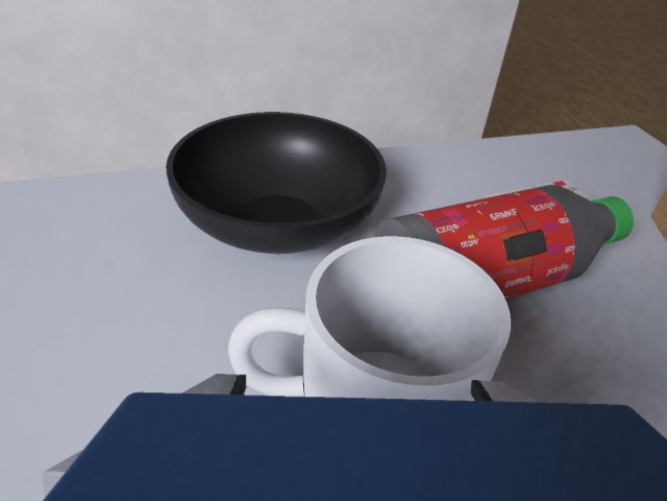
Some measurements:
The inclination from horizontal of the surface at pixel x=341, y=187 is 38°.
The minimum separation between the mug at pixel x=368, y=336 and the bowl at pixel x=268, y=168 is 5.4 cm.
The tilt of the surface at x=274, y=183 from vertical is 62°.
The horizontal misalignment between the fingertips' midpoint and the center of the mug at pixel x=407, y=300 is 5.9 cm.
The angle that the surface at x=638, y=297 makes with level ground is 0°.
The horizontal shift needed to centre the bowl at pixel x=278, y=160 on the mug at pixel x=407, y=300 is 16.5 cm.
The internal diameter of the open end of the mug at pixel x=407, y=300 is 7.5 cm.
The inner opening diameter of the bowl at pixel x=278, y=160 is 13.4 cm.
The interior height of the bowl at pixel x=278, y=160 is 4.7 cm.
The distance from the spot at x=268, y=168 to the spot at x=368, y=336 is 17.8 cm.
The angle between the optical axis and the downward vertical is 50°.
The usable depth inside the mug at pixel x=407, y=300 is 7.6 cm.
